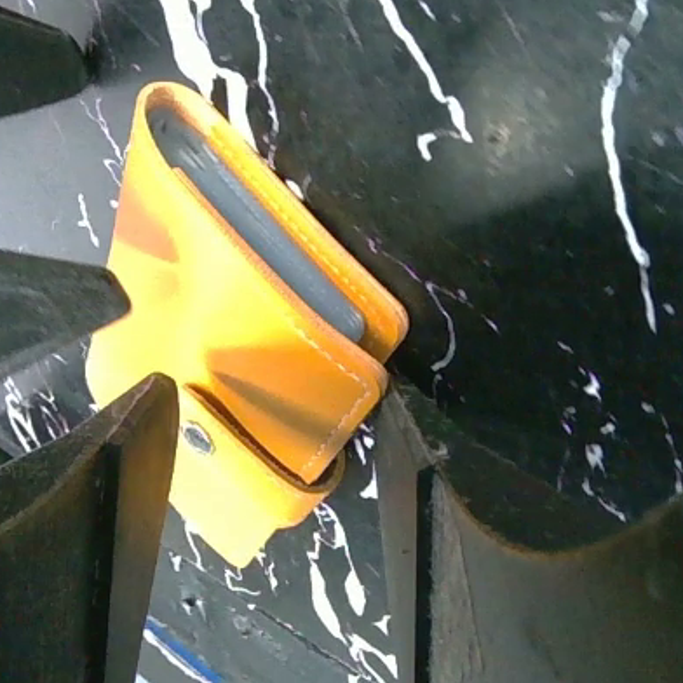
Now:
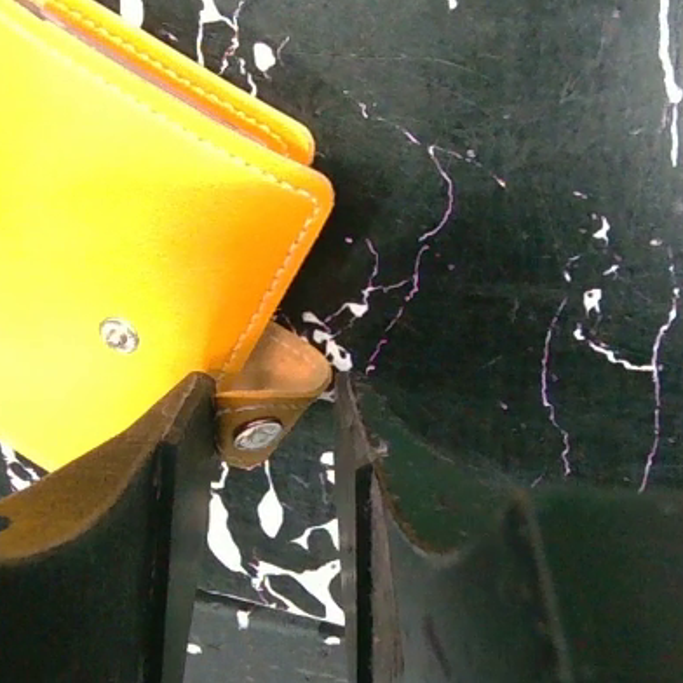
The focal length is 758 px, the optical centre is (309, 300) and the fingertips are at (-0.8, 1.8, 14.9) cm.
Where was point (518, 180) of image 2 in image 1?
[507, 325]
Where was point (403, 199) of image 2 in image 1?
[414, 329]
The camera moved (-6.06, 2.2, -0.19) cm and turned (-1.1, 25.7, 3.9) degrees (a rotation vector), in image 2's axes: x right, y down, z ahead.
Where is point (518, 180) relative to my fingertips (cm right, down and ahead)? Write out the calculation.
Same point in image 1: (507, 325)
Lens distortion: small
Without the rotation = (507, 325) rotated by (1.1, -25.7, -3.9) degrees = (162, 308)
Shift in x = 162 - 518 = -356 px
Pixels from centre = 162 - 309 = -147 px
Depth = (focal length * move right - pixels from centre * move ahead) / shift = (758 * (-6.06) - (-147) * (-0.19)) / (-356) = (-4593.48 - 27.93) / (-356) = -4621.41 / (-356) = 13.0 cm
Right of the camera = (x - centre x) * depth / focal length = (518 - 309) * 13.0 / 758 = 3.6 cm
Down from the camera = (y - centre y) * depth / focal length = (180 - 300) * 13.0 / 758 = -2.1 cm
Offset = (right, down, depth) - fingertips = (3.6, -2.1, 13.0) - (-0.8, 1.8, 14.9) = (4.4, -3.9, -1.9) cm
Would closing now pinch that exact spot? no
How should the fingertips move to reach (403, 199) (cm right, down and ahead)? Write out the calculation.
Same point in image 1: (414, 329)
Lens distortion: small
Without the rotation = (414, 329) rotated by (1.1, -25.7, -3.9) degrees = (67, 320)
Shift in x = 67 - 403 = -336 px
Pixels from centre = 67 - 309 = -242 px
Depth = (focal length * move right - pixels from centre * move ahead) / shift = (758 * (-6.06) - (-242) * (-0.19)) / (-336) = (-4593.48 - 45.98) / (-336) = -4639.46 / (-336) = 13.8 cm
Right of the camera = (x - centre x) * depth / focal length = (403 - 309) * 13.8 / 758 = 1.7 cm
Down from the camera = (y - centre y) * depth / focal length = (199 - 300) * 13.8 / 758 = -1.8 cm
Offset = (right, down, depth) - fingertips = (1.7, -1.8, 13.8) - (-0.8, 1.8, 14.9) = (2.5, -3.6, -1.1) cm
Would closing now pinch that exact spot? no
